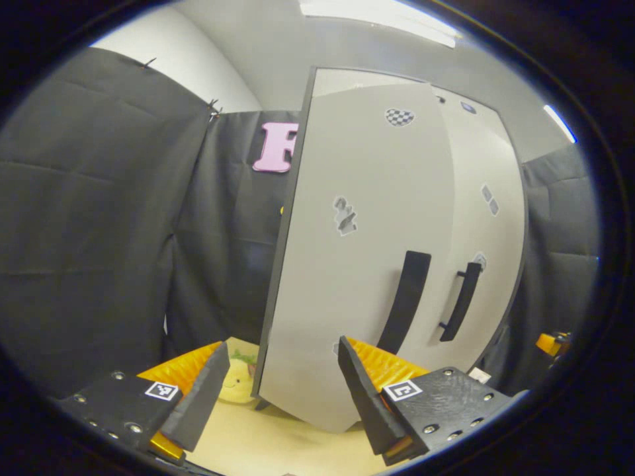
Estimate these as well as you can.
How far is the spot at (236, 300) from me, looking through this camera, in centimeters? Answer: 93.3
Work out how far the spot at (256, 232) is from the camera's viewpoint. Measure in centimeters. Answer: 95.0
distance camera the spot at (268, 119)
Measure in centimeters. Answer: 100.6
Can you tell if the spot at (176, 106) is more than 40 centimeters away from the camera? Answer: Yes.
So how far away from us is the spot at (235, 172) in this picture, in centimeters? Answer: 97.7
